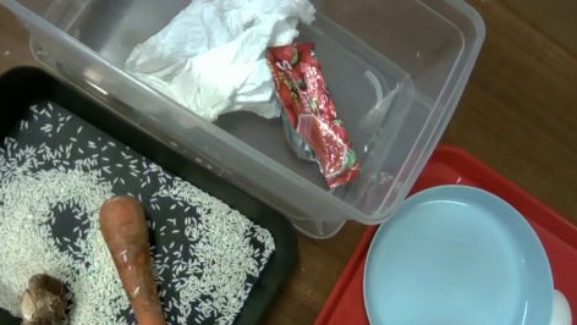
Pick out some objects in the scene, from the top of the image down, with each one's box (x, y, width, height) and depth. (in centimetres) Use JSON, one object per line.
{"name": "clear plastic container", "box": [1, 0, 483, 237], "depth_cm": 37.7}
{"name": "white crumpled tissue", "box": [125, 0, 190, 121], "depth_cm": 33.9}
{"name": "red snack wrapper", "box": [266, 43, 93, 145], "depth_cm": 35.5}

